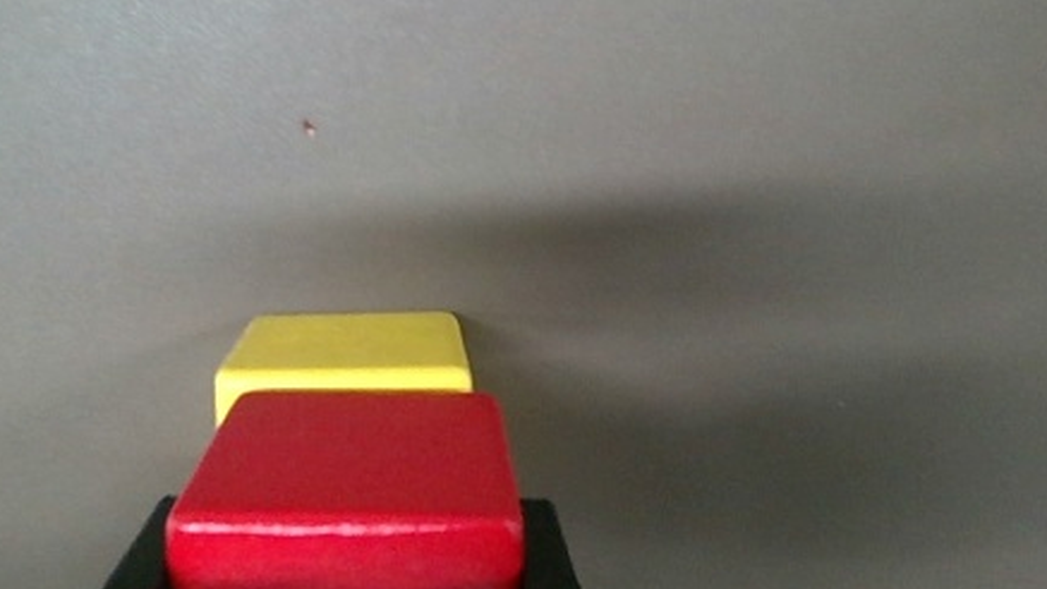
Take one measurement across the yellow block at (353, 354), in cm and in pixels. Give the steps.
True span ≈ 5.3 cm
Opposite edges: (215, 372), (463, 341)
Span in pixels = sqrt((463 - 215)^2 + (372 - 341)^2) = 250 px
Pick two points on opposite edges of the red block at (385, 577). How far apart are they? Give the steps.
True span ≈ 4.9 cm
Opposite edges: (168, 577), (521, 577)
Span in pixels = 521 - 168 = 353 px
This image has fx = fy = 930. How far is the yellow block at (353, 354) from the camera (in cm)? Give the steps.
Depth = focal length * true span / span in pixels = 930 * 5.3 / 250 = 19.7 cm
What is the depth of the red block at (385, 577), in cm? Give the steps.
Depth = focal length * true span / span in pixels = 930 * 4.9 / 353 = 12.9 cm
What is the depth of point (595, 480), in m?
0.23
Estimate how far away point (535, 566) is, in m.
0.13
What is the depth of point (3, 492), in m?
0.23
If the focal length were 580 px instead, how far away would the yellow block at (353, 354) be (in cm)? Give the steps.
Depth = focal length * true span / span in pixels = 580 * 5.3 / 250 = 12.3 cm
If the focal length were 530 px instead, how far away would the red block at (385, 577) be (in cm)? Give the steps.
Depth = focal length * true span / span in pixels = 530 * 4.9 / 353 = 7.4 cm
